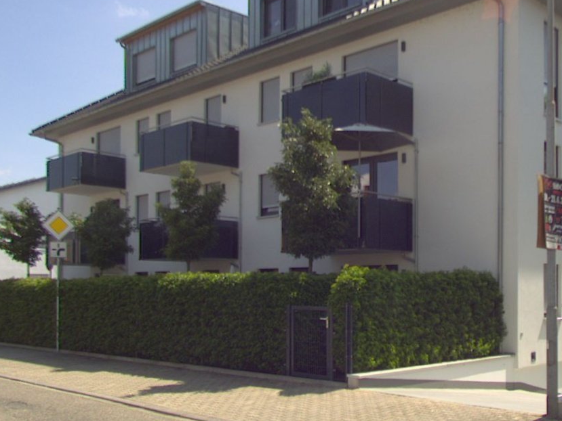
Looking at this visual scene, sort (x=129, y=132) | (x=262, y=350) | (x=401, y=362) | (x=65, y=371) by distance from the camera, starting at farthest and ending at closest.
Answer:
(x=129, y=132), (x=65, y=371), (x=262, y=350), (x=401, y=362)

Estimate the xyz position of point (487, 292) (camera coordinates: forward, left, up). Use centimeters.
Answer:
(1365, -431, -164)

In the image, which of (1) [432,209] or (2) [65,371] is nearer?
(2) [65,371]

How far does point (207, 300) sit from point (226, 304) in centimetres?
62

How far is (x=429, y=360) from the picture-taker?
1187 cm

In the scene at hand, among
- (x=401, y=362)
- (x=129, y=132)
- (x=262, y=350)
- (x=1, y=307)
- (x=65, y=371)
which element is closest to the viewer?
(x=401, y=362)

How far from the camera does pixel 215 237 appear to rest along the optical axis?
16585 mm

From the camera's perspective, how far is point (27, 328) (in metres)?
19.8

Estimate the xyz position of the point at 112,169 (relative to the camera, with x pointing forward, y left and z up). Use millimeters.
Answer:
(26153, 6198, 1422)

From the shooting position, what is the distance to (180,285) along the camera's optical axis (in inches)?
559

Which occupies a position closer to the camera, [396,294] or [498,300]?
[396,294]

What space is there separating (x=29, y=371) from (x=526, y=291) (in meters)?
10.4

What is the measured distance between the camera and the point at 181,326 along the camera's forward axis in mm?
14192

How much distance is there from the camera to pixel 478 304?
1336cm

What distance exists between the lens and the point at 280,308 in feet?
39.5

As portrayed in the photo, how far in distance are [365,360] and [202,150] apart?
11.0m

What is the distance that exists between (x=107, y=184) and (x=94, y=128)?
3.46 m

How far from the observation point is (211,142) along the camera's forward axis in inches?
818

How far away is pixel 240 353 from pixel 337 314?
262cm

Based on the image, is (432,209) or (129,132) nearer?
(432,209)

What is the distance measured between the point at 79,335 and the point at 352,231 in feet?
24.7

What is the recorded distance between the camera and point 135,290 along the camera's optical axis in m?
15.5

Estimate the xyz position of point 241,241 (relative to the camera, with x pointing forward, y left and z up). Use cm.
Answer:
(2100, 118, -94)
